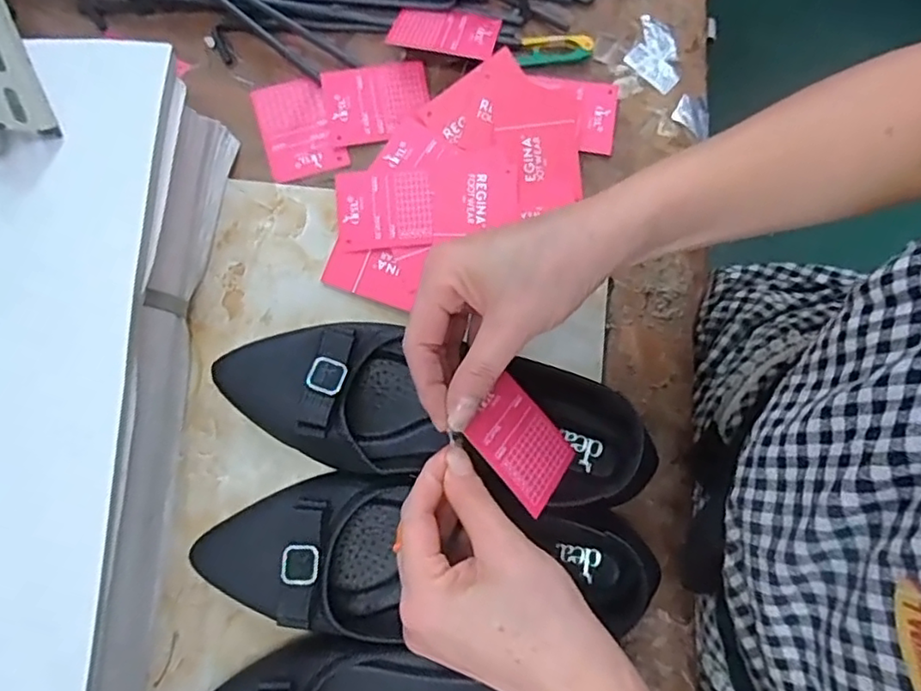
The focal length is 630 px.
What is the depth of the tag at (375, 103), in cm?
44.2
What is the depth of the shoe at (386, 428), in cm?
37.4
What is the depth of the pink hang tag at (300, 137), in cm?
44.2
